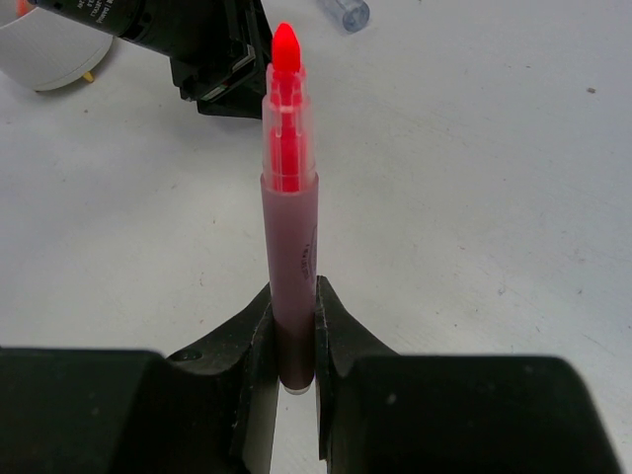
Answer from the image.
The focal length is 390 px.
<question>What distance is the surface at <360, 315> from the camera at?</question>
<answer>274 millimeters</answer>
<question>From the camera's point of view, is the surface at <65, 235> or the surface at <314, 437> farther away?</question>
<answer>The surface at <65, 235></answer>
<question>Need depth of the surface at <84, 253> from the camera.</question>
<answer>360 millimeters</answer>
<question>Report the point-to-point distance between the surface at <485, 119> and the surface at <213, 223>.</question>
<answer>250 millimeters</answer>
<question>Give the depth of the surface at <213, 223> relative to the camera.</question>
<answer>341 millimeters</answer>
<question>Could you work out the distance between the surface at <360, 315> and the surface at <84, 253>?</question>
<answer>267 millimeters</answer>
